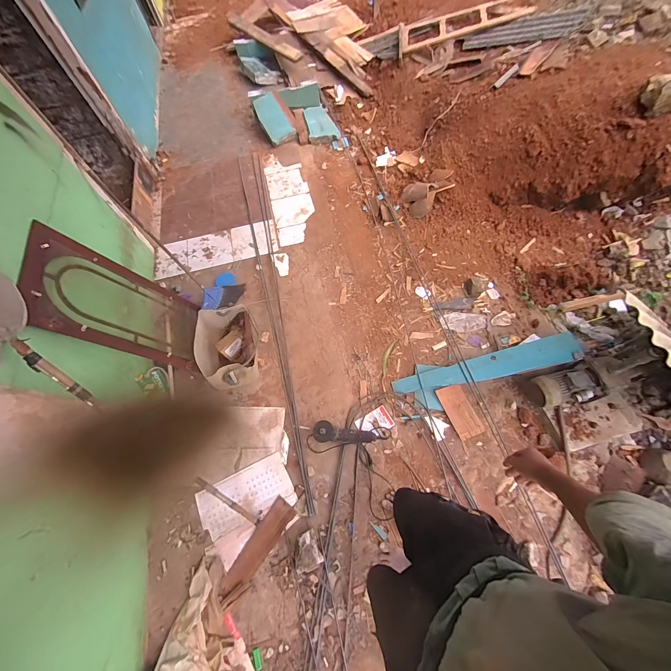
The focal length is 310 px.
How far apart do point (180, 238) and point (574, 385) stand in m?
2.429

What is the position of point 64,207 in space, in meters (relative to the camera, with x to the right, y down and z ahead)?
(-1.232, -0.579, 1.397)

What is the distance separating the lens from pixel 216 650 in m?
1.093

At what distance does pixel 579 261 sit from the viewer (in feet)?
6.361

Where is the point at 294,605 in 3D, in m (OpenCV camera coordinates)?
(-0.158, 1.040, 1.186)

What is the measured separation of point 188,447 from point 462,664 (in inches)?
55.62

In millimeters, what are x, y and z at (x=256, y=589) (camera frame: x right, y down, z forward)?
(-310, 996, 1207)

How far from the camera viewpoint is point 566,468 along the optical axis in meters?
1.369

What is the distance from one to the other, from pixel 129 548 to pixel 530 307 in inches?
87.57

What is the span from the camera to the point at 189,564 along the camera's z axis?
48.84 inches

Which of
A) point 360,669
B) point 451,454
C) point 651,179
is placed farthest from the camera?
point 651,179

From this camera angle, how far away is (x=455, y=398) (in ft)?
5.058

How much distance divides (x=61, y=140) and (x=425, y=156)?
7.099 ft

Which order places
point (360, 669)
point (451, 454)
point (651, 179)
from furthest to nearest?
point (651, 179) > point (451, 454) > point (360, 669)

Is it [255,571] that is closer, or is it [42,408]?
[42,408]

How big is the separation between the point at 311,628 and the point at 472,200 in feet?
7.872

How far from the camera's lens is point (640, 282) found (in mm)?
1832

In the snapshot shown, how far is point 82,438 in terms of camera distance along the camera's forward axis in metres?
1.077

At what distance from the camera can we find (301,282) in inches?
76.71

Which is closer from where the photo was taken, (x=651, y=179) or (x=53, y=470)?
(x=53, y=470)

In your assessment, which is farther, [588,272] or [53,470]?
[588,272]

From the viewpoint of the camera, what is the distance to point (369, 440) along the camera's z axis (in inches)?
55.45

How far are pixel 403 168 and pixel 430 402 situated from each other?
1.749m
